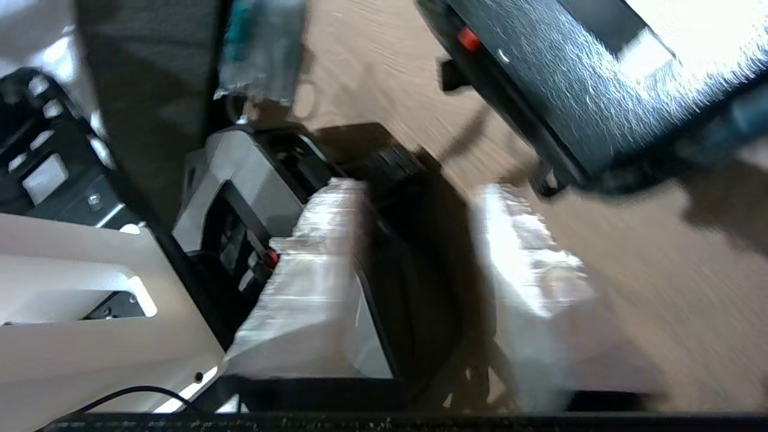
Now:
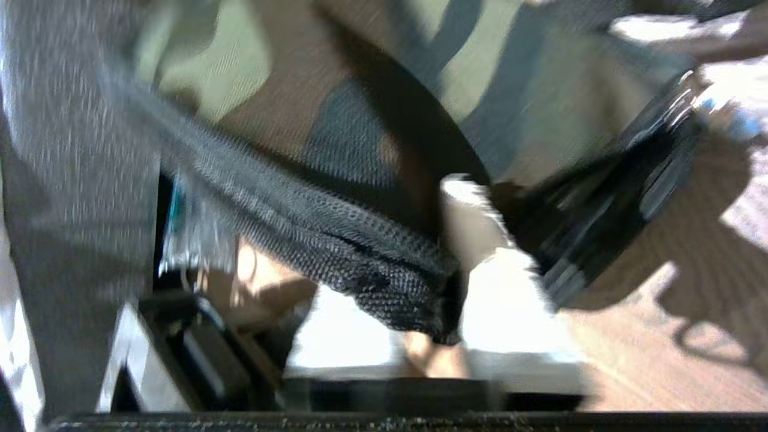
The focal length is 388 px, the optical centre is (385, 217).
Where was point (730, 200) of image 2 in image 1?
out of view
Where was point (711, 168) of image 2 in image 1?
out of view
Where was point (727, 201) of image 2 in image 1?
out of view
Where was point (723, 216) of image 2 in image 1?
out of view
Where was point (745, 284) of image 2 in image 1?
out of view
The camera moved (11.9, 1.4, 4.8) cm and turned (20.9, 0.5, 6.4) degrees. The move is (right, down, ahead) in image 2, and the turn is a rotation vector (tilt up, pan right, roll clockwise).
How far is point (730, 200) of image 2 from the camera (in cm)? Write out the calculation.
In image 1: out of view, so can't triangulate
Estimated depth ≈ 28.8 cm
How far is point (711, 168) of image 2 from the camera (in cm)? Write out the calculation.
In image 1: out of view, so can't triangulate
Estimated depth ≈ 29.2 cm
